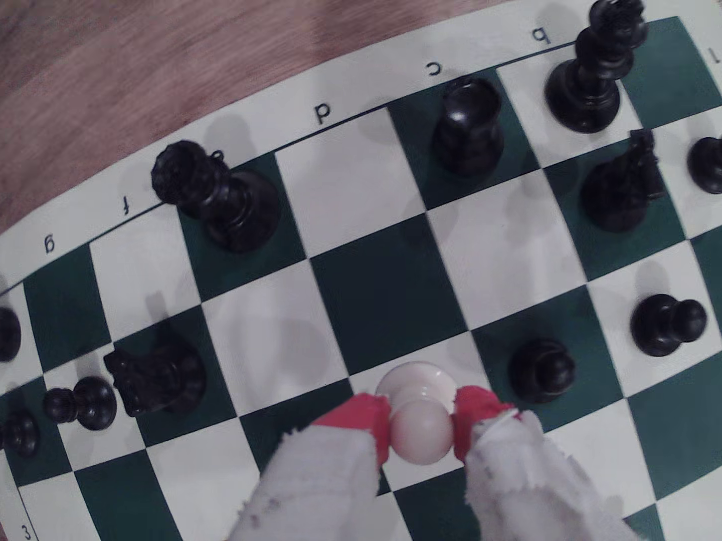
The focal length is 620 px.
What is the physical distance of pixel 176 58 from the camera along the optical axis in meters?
0.201

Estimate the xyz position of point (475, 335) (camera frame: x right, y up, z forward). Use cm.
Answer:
(3.3, -1.9, 17.5)

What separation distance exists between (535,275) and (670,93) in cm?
7.9

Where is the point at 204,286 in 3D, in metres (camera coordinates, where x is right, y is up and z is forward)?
(-0.049, -0.005, 0.189)

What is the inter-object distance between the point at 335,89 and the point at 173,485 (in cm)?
13.9

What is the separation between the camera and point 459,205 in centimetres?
18.0

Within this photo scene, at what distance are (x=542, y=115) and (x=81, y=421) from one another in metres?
0.181

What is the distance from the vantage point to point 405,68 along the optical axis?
186 mm

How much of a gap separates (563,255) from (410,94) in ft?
0.223

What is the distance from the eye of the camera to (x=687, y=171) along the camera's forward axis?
0.558ft

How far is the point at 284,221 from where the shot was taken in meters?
0.187

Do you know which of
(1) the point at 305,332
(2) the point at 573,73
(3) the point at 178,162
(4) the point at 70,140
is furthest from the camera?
(4) the point at 70,140

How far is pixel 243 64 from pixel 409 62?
0.056 meters

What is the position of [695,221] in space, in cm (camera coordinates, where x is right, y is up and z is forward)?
(10.4, 1.6, 16.8)

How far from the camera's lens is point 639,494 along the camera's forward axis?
16.2 centimetres

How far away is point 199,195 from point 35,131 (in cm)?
12.2

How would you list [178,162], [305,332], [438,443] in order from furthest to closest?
1. [305,332]
2. [178,162]
3. [438,443]

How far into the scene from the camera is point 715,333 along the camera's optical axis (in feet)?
0.537

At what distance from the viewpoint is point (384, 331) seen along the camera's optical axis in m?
0.179

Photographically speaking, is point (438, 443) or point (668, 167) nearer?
point (438, 443)

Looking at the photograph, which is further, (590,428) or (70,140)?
(70,140)

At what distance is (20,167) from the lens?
20.9cm

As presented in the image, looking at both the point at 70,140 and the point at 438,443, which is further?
the point at 70,140
